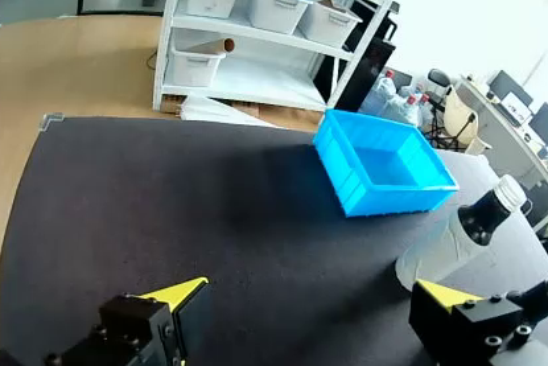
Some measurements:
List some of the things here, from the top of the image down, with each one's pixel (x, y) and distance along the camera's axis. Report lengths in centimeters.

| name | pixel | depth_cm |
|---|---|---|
| white plastic bin | [324, 24] | 136.2 |
| white metal shelf | [237, 25] | 122.2 |
| cardboard tube | [223, 45] | 128.9 |
| white plastic bin | [185, 69] | 132.7 |
| white metal shelf | [237, 78] | 165.9 |
| computer monitor | [502, 85] | 229.7 |
| white bottle | [383, 89] | 202.0 |
| blue plastic bin | [375, 165] | 51.2 |
| white bottle | [454, 241] | 28.9 |

